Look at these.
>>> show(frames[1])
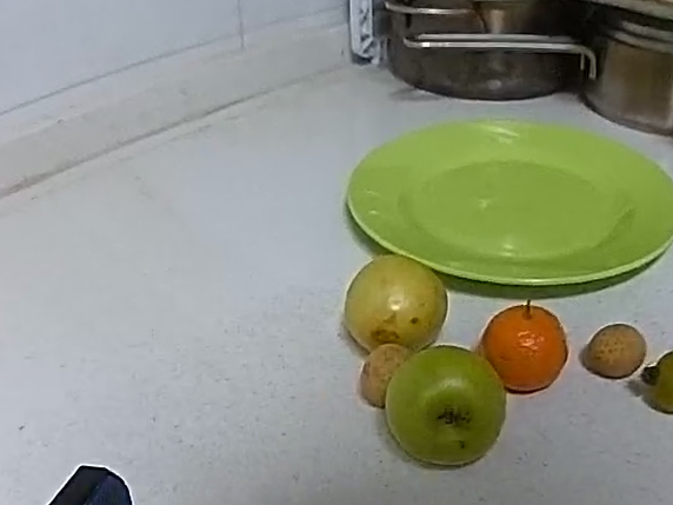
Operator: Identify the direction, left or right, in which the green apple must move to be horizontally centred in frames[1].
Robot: left
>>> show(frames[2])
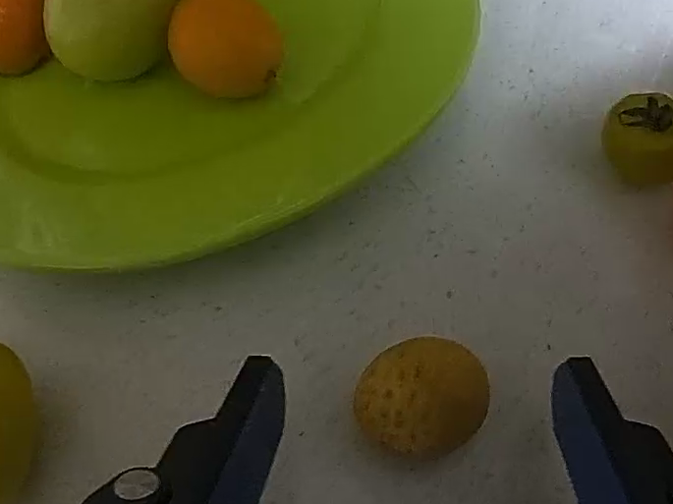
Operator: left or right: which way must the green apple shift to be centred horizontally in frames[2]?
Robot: right
